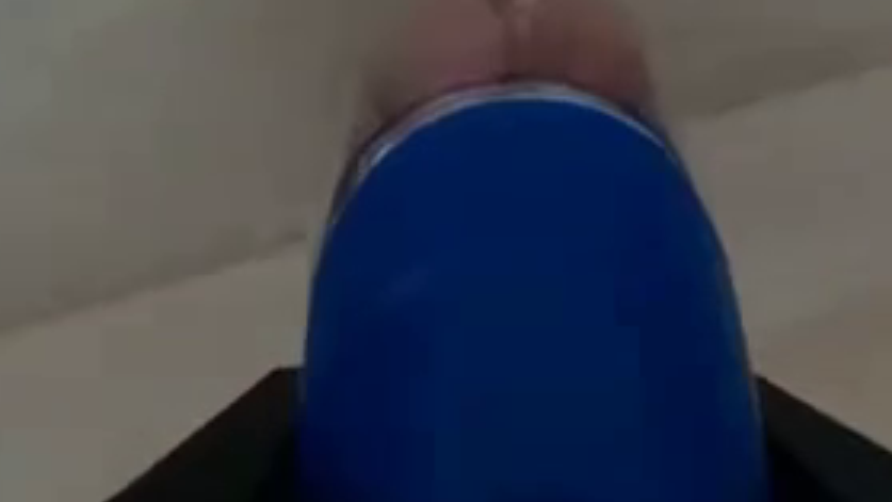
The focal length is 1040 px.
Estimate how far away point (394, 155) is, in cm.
8.8
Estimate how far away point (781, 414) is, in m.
0.092
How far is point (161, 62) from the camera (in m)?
0.160
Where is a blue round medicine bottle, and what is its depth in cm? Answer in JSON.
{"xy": [535, 458], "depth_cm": 7.6}
